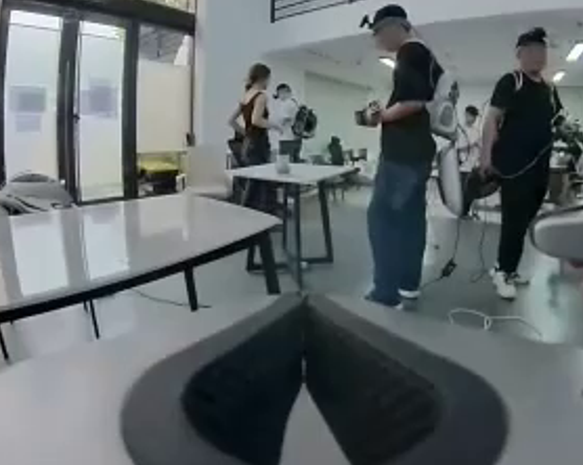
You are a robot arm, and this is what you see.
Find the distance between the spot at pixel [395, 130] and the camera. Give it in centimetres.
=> About 164.2 cm.
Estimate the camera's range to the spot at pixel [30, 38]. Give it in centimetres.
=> The camera is 251.1 cm from the spot at pixel [30, 38].
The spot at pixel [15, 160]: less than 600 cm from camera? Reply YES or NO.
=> YES
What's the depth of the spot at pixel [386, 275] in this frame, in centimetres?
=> The camera is 195.7 cm from the spot at pixel [386, 275].
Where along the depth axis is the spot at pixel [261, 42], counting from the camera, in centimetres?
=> 464.1 cm from the camera.
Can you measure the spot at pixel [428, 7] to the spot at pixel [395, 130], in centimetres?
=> About 276.5 cm.
